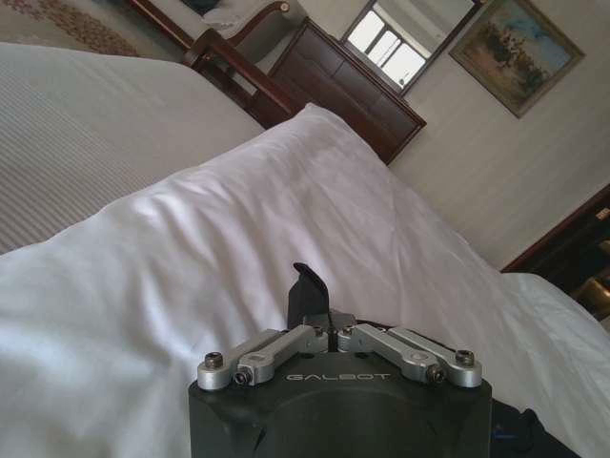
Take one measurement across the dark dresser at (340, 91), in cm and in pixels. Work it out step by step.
Real size ≈ 112.4 cm
Edge pixels: (288, 46), (403, 145)
Apparent size = √((403 − 288)² + (145 − 46)²) = 152 px
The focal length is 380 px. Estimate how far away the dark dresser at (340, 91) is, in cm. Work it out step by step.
Distance from the camera = focal length × real size / apparent size = 380 × 112.4 / 152 = 281.0 cm
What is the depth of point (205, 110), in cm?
111.0
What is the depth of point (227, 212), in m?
0.383
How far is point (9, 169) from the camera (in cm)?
46.4
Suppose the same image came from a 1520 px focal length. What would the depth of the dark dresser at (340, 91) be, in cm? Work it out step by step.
Distance from the camera = focal length × real size / apparent size = 1520 × 112.4 / 152 = 1124.0 cm
